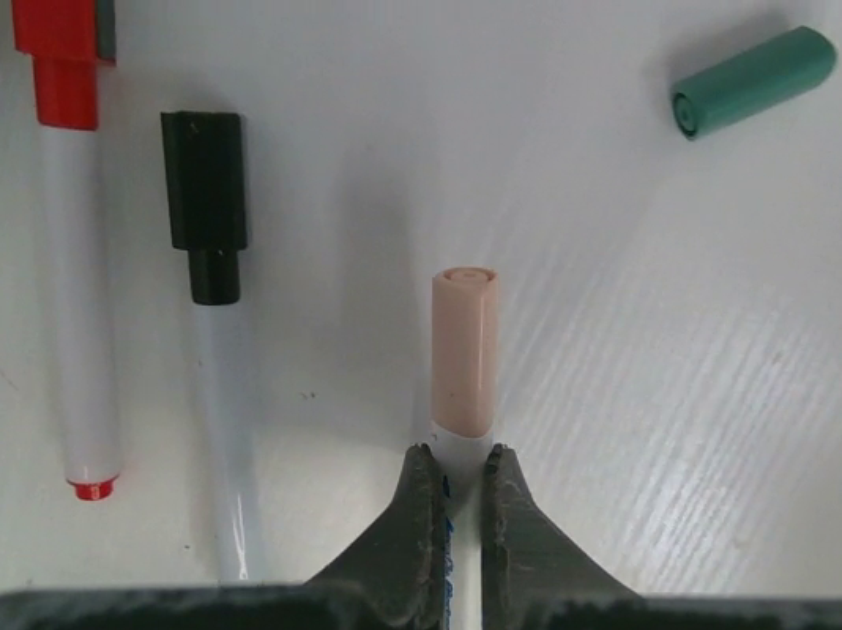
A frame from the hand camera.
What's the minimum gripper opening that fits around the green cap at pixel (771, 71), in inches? Approx. 0.5 inches.
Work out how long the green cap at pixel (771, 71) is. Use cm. Approx. 3.3 centimeters.
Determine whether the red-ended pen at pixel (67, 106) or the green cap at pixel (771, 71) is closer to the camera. The red-ended pen.
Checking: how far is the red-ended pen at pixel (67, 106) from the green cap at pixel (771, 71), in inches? Approx. 5.1 inches.
